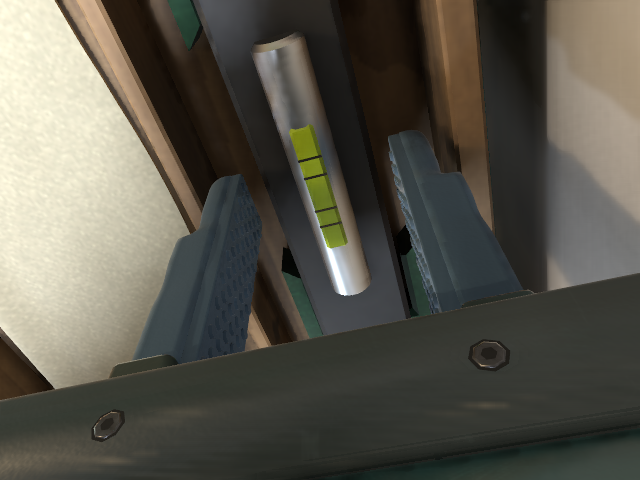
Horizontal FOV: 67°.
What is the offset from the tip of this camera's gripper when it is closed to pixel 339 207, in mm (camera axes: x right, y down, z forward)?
(6, 8, 1)

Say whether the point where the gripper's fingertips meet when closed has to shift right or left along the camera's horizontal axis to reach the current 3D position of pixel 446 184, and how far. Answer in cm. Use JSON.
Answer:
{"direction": "right", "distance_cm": 2.9}

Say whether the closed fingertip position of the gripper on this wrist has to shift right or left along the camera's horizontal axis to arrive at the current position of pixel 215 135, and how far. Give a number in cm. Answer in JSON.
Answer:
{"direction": "left", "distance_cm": 3.8}

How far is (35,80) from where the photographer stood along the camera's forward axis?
0.529 ft

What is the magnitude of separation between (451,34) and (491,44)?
0.07 metres

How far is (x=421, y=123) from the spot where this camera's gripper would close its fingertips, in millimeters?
49

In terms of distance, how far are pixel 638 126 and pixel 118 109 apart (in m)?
0.15

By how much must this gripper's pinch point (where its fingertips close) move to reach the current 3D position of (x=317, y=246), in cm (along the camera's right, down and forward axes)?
(-0.1, 2.0, 1.9)

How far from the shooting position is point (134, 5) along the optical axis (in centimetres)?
14.6

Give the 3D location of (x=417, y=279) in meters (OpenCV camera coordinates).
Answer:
(0.039, 0.016, 0.197)

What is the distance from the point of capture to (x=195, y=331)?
0.316 ft

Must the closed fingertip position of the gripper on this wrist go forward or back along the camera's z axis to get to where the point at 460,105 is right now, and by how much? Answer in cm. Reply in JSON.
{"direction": "back", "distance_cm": 2.5}

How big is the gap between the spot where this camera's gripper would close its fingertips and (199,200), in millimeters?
42

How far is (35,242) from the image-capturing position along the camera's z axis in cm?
20.0

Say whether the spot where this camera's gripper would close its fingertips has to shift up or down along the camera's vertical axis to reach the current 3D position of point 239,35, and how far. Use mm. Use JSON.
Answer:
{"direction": "up", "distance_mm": 36}

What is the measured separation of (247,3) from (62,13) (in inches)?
2.57

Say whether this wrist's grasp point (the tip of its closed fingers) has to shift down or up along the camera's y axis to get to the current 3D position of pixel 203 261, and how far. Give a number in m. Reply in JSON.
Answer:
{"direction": "down", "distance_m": 0.023}

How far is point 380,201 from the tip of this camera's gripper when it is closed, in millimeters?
22

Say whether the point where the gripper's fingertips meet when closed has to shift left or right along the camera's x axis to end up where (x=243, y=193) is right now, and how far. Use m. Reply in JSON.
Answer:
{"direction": "left", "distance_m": 0.023}

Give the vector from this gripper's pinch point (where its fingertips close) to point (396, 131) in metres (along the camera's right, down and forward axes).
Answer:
(0.027, -0.021, 0.025)
